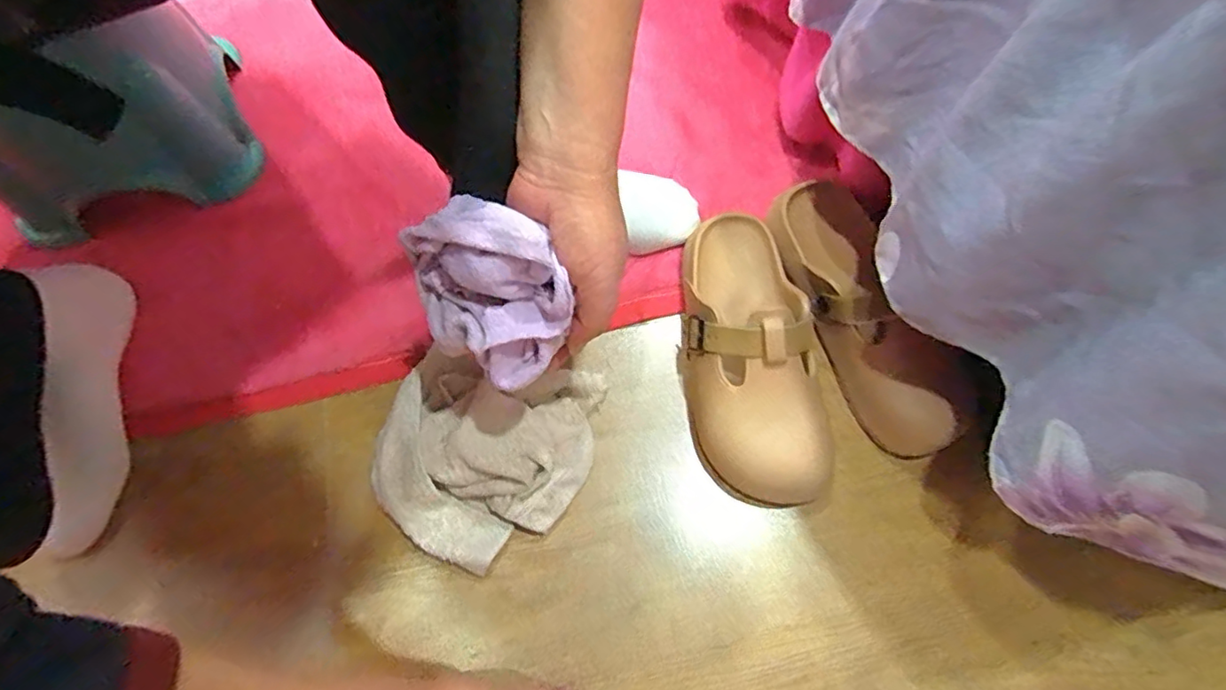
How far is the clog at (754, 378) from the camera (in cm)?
49.6
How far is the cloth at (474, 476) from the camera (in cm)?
47.4
